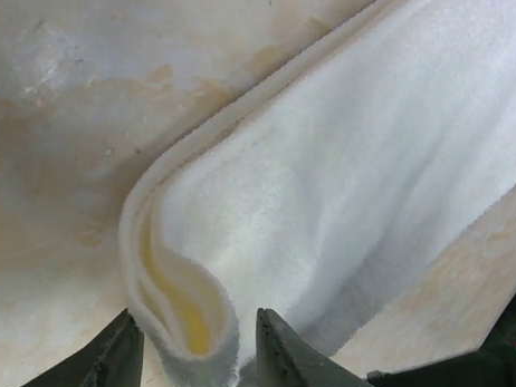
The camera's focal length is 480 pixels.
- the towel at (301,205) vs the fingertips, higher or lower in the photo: higher
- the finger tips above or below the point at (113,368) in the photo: above
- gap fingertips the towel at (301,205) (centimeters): 6.4
